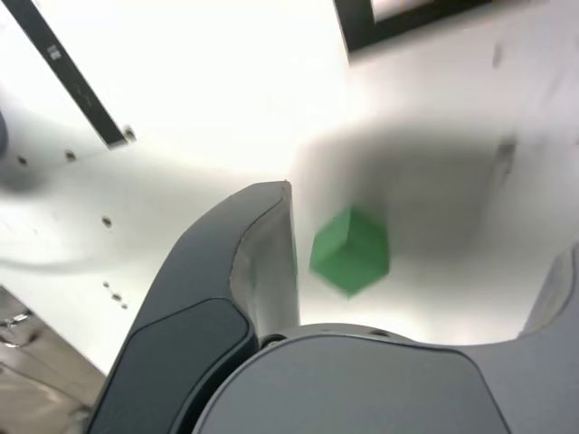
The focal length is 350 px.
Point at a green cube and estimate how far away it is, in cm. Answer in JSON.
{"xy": [350, 252], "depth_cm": 23.5}
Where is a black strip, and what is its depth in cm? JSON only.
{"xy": [73, 76], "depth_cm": 23.7}
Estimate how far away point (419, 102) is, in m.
0.203
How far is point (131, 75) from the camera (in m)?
0.228
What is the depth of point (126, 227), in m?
0.320
